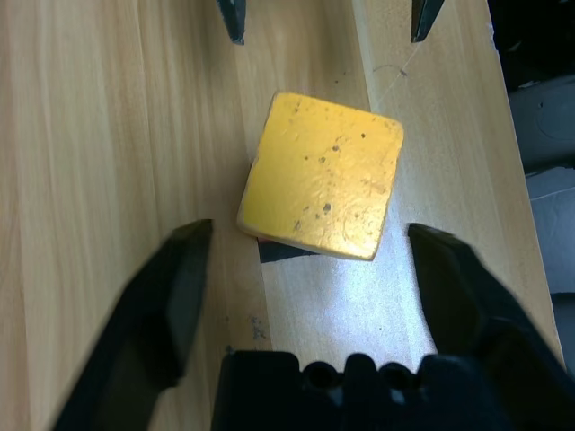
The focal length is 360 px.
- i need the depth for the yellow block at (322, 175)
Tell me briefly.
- I'd say 94 mm.
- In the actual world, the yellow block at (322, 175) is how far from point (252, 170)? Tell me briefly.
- Estimated: 18 mm.
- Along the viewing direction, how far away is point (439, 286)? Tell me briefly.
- Maybe 98 mm.
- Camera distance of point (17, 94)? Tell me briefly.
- 215 mm from the camera.
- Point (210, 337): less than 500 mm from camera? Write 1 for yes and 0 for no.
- 1
